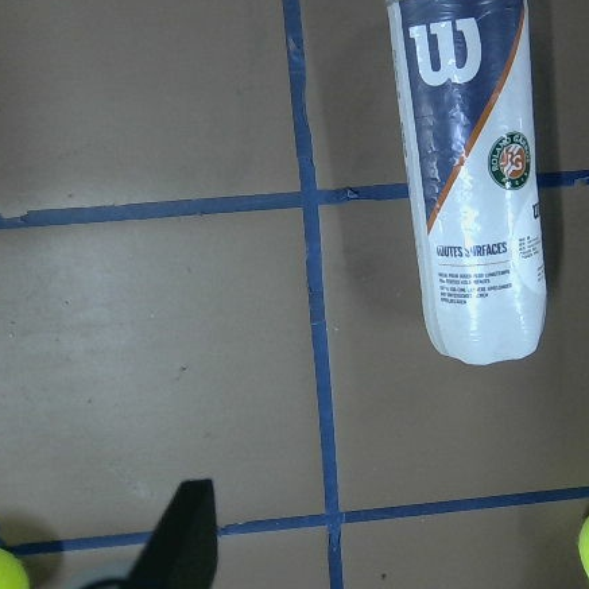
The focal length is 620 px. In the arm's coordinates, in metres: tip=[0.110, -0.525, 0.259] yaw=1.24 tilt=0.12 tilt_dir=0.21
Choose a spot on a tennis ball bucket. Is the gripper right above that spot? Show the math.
Tennis ball bucket: at (473, 171)
Where the gripper would land: (348, 276)
Error right in the image ≈ 0.064 m
Error up in the image ≈ 0.072 m
Image right, in the arm's axes = (cos(yaw), sin(yaw)) = (cos(1.24), sin(1.24)) = (0.325, 0.946)
Image up, in the arm's axes = (-sin(yaw), cos(yaw)) = (-0.946, 0.325)
Move = error right × image right + error up × image up = 0.064 × (0.325, 0.946) + 0.072 × (-0.946, 0.325) = (-0.047, 0.084) m
Goal = tip + move = (0.110, -0.525) + (-0.047, 0.084) = (0.063, -0.441) m
Length of the move = √((-0.047)² + 0.084²) = 0.096 m
Lined up (within 0.02 m)? 0.096 ≥ 0.02, so no
